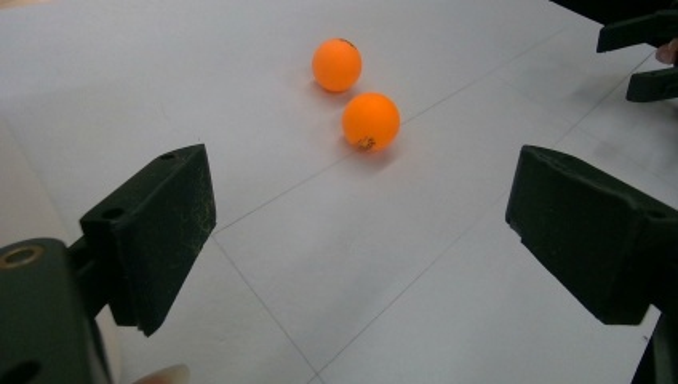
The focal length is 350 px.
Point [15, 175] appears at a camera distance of 19.6 centimeters.
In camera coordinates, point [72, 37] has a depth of 28.8 centimeters.
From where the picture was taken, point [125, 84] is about 26.0 centimeters away.
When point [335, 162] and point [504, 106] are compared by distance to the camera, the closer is point [335, 162].
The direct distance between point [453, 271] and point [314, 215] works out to 8.8 centimeters.
